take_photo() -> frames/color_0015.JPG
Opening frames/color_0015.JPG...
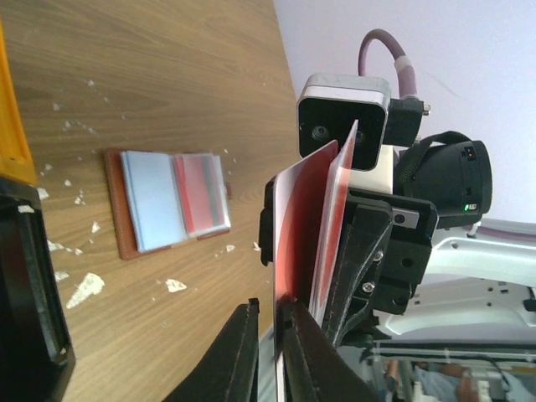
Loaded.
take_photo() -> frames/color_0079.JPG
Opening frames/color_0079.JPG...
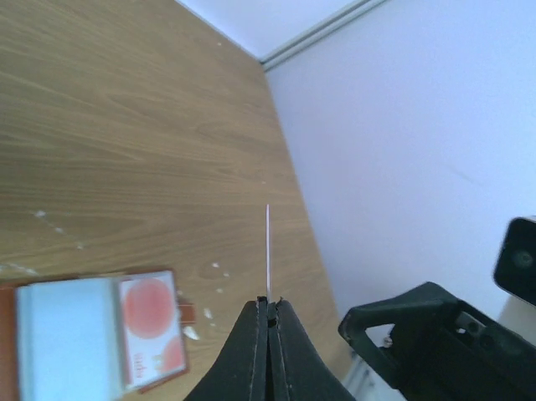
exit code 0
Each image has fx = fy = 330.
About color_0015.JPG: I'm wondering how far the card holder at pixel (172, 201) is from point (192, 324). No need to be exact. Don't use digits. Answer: One hundred thirty-six millimetres
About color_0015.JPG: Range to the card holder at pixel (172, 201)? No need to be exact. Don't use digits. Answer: Three hundred forty-seven millimetres
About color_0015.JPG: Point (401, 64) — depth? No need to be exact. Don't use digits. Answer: One hundred eighty-eight millimetres
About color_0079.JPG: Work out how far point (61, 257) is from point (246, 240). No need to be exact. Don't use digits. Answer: Two hundred sixty-five millimetres
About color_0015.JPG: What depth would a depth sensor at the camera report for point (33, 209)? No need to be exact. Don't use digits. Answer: One hundred ninety-nine millimetres
